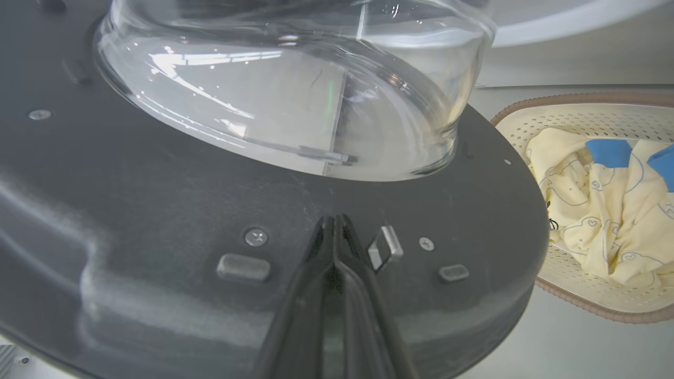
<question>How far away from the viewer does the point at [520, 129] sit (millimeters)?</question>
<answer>Estimated at 401 millimeters.</answer>
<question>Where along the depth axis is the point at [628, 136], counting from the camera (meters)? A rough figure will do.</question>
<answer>The depth is 0.30 meters.</answer>
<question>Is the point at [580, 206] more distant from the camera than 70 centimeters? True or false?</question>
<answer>false</answer>
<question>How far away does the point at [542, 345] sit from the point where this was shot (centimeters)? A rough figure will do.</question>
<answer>42 centimeters from the camera.</answer>
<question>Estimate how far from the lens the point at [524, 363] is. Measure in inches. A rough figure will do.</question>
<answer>That's 17 inches.</answer>
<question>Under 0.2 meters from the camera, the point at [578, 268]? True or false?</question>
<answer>false</answer>
